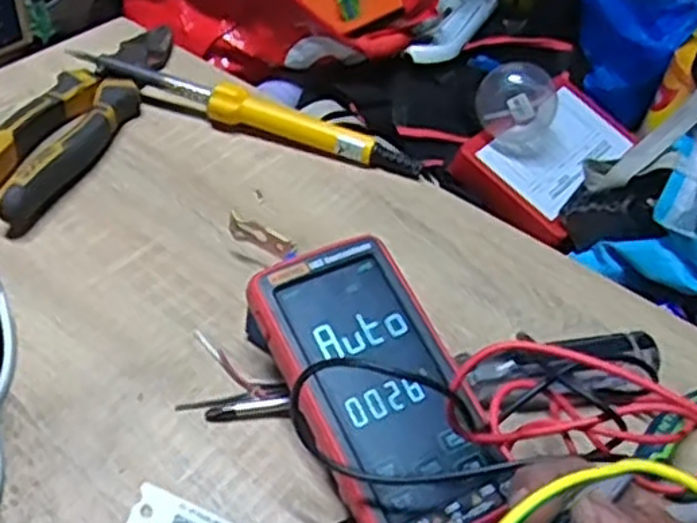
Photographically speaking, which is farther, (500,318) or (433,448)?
(500,318)

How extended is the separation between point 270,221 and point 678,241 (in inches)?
20.04

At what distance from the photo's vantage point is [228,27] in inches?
41.25

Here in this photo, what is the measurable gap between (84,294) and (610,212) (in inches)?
24.58

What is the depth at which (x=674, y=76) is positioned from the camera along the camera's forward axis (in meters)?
1.02

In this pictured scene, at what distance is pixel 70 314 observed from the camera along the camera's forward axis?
452mm

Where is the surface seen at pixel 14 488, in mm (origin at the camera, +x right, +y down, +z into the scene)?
(-152, 103, 379)

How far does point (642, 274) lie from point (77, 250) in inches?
24.94

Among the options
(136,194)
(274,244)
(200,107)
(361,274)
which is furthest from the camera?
(200,107)

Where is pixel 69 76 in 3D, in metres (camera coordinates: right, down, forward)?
(-0.195, -0.129, 0.571)

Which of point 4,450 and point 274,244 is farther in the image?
point 274,244

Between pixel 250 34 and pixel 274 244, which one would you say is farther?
pixel 250 34

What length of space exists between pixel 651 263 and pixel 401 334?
571mm

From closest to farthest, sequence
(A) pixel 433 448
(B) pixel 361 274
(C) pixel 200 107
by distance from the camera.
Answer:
(A) pixel 433 448
(B) pixel 361 274
(C) pixel 200 107

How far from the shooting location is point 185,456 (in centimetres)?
39.9

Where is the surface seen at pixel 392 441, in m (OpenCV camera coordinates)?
(0.020, 0.079, 0.375)

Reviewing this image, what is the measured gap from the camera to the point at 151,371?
42.8 cm

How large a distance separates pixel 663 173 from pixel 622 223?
2.69 inches

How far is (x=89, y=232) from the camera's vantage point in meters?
0.50

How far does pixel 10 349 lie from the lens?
0.42 meters

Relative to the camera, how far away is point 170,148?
0.56 metres

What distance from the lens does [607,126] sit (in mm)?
1073

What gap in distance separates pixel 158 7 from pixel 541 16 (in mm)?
512
